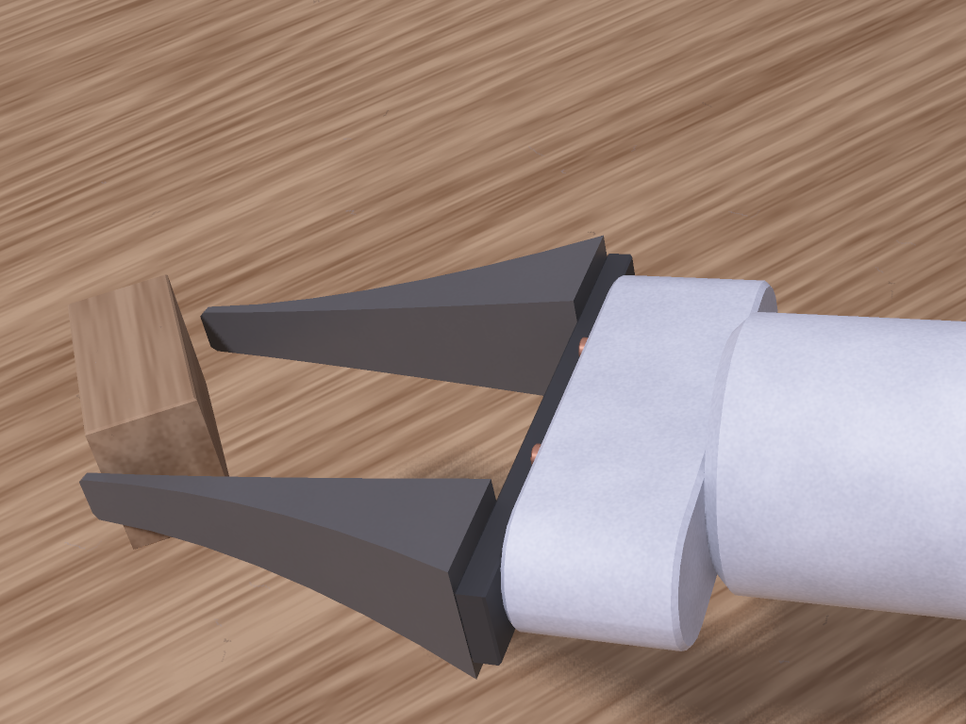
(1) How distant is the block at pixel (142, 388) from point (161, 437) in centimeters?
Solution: 1.2 cm.
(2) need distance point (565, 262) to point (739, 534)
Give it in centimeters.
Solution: 8.8 cm.
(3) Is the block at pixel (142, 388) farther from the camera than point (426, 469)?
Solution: No.
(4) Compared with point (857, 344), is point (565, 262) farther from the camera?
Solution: Yes.
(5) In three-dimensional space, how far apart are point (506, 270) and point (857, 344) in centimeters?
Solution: 9.5 cm.
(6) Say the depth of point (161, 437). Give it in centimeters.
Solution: 34.7 cm.
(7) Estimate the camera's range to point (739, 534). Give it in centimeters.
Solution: 30.1 cm.
